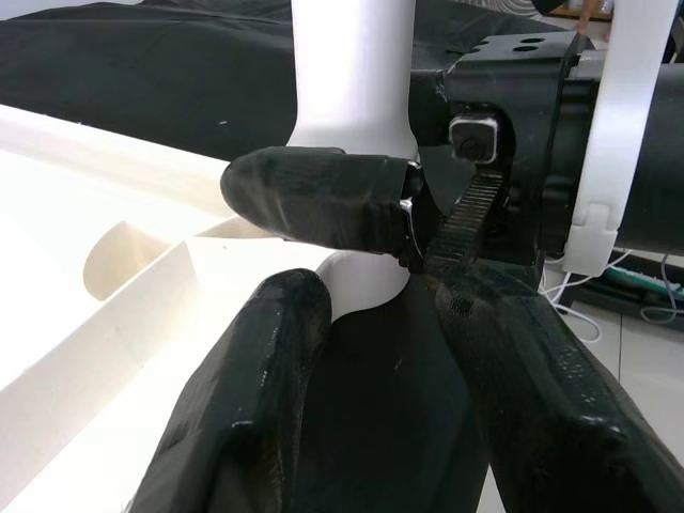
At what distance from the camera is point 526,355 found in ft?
0.202

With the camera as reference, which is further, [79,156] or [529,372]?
[79,156]

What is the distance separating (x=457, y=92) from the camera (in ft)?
0.369

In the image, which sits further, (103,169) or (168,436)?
(103,169)

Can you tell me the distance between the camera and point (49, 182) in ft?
0.710

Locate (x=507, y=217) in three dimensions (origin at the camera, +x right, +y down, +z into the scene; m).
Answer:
(0.043, -0.009, 0.116)

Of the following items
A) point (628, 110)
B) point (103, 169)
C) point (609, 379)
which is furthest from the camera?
point (103, 169)

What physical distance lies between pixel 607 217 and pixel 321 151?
0.230ft

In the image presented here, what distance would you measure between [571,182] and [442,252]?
37 mm

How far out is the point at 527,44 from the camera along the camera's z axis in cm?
11.4

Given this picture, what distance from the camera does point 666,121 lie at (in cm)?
9.0

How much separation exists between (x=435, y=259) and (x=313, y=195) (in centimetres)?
3.3

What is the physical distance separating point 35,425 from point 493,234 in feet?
0.433

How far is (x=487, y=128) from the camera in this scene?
10.9 cm

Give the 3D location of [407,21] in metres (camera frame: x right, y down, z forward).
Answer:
(0.022, -0.082, 0.154)

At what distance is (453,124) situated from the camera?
0.377 ft

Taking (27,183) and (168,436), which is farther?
(27,183)

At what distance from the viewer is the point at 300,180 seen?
4.27 inches

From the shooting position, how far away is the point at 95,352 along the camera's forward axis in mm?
127

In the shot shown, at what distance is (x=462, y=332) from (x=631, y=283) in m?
0.984

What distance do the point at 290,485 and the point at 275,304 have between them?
0.029 meters

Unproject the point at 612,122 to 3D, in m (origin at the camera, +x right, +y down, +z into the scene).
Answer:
(0.056, -0.027, 0.091)

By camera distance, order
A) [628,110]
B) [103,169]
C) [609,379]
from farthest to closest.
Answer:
[103,169] > [628,110] > [609,379]
